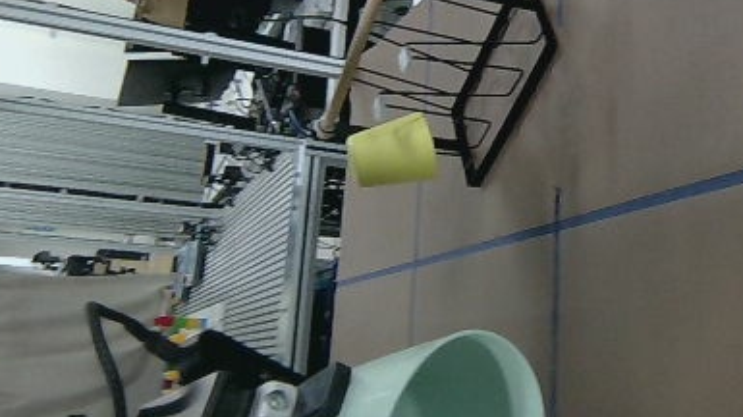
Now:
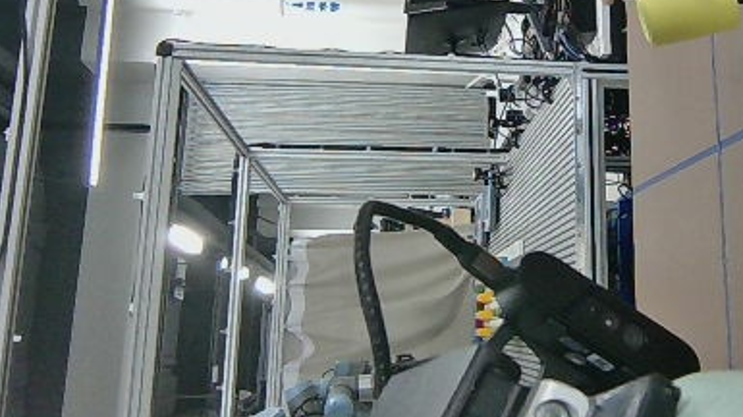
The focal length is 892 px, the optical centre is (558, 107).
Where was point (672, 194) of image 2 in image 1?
[370, 295]
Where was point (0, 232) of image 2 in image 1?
out of view
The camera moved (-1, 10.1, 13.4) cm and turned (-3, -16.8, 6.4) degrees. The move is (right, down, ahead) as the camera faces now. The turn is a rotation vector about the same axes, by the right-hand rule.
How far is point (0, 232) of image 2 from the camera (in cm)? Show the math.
Same point in image 1: out of view, so can't triangulate
Estimated depth ≈ 129.5 cm
